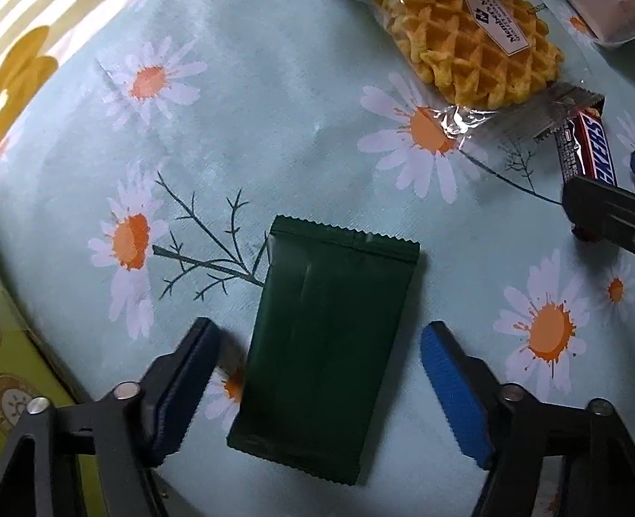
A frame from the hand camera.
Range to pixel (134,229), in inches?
4.8in

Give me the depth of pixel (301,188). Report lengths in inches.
4.9in

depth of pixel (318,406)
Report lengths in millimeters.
114mm

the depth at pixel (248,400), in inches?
4.5in

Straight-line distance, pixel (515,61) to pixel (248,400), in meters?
0.172m

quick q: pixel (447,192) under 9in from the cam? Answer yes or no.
yes

